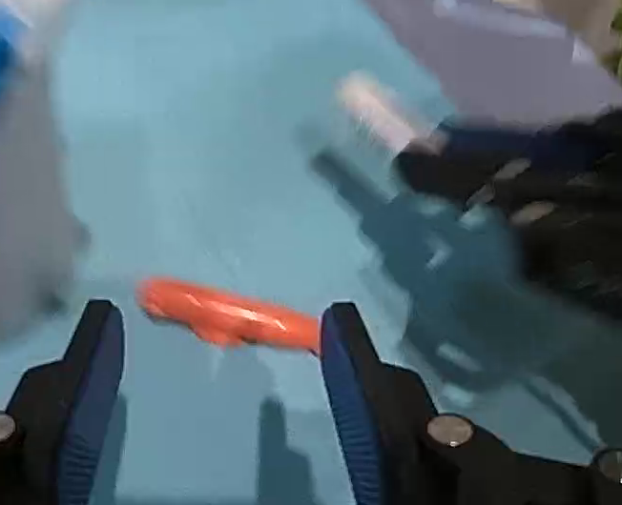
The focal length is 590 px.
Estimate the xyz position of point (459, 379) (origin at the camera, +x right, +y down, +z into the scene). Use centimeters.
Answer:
(5.4, 4.7, 20.5)

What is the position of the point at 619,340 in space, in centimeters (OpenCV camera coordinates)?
(13.5, 4.2, 22.9)

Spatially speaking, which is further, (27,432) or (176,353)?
(176,353)

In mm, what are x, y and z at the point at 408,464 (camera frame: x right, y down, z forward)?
(14, 29, 76)

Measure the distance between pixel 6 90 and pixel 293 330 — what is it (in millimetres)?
120

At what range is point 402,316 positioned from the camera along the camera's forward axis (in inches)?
8.52

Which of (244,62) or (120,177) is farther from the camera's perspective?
(244,62)

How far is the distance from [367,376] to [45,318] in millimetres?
133

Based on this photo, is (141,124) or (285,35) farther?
(285,35)

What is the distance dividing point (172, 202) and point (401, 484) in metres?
0.172

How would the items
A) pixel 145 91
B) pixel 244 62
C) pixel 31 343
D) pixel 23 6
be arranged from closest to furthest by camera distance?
1. pixel 23 6
2. pixel 31 343
3. pixel 145 91
4. pixel 244 62

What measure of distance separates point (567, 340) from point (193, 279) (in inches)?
5.96

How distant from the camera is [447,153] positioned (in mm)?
181

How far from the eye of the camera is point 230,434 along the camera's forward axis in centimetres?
17.7

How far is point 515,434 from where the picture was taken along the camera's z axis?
19.6 cm

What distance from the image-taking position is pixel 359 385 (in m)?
0.093

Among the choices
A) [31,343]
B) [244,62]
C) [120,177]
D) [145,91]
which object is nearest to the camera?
[31,343]

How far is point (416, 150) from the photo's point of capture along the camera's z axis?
0.620 feet

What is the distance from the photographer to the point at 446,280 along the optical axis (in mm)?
230

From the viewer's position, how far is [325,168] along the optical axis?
9.87 inches

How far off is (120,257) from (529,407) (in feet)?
0.528

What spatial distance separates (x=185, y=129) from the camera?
245 mm

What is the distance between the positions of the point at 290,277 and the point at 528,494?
15.2cm
